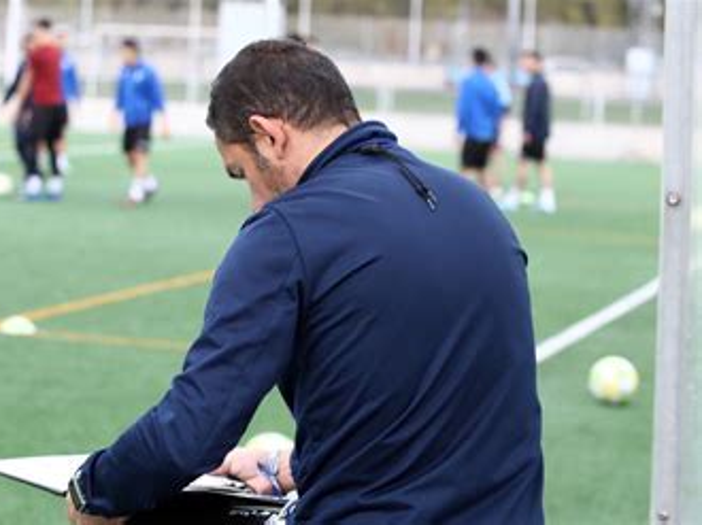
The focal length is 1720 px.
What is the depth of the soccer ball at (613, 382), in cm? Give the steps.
Opposite edges: (587, 379), (639, 379)
True size ≈ 29.7 cm
Size in pixels = 639 − 587 = 52 px
Depth = focal length × true size ÷ size in pixels = 1720 × 29.7 ÷ 52 = 982.4 cm
